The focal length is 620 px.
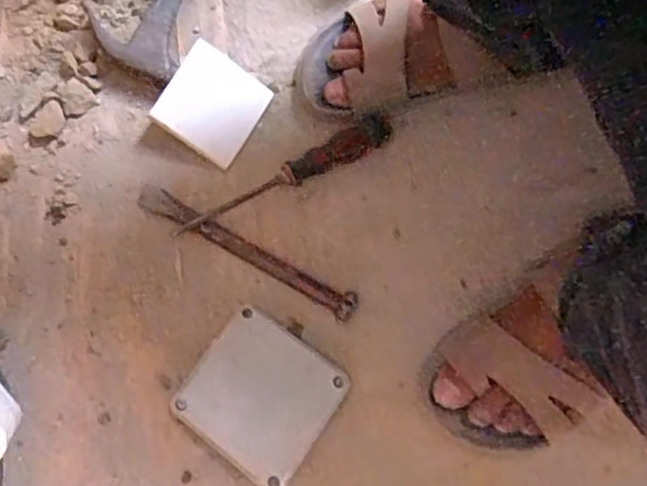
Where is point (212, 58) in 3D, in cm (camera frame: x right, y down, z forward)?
(-9.9, -16.6, 53.3)

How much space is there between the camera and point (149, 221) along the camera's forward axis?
0.55 meters

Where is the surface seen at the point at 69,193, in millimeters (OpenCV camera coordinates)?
(-227, -44, 525)

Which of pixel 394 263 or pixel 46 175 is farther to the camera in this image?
pixel 394 263

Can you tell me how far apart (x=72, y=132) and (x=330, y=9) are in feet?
0.91

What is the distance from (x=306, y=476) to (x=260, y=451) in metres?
0.06

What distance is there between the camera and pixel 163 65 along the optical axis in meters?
0.53

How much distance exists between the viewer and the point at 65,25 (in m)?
0.53

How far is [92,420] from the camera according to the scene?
1.695 feet

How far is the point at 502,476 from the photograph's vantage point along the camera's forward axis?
574 mm

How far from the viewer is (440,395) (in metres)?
0.54

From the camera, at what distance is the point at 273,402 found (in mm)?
514

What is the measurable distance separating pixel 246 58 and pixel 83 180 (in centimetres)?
19.2

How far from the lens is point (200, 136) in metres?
0.54

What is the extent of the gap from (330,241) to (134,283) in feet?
0.58

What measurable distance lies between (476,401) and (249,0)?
404 millimetres

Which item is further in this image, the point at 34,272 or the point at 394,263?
the point at 394,263

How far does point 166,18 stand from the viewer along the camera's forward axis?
536mm

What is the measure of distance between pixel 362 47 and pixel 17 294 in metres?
0.38

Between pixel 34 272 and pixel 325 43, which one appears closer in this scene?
pixel 34 272

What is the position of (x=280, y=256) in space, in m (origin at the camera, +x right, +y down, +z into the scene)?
(-0.041, 0.010, 0.553)
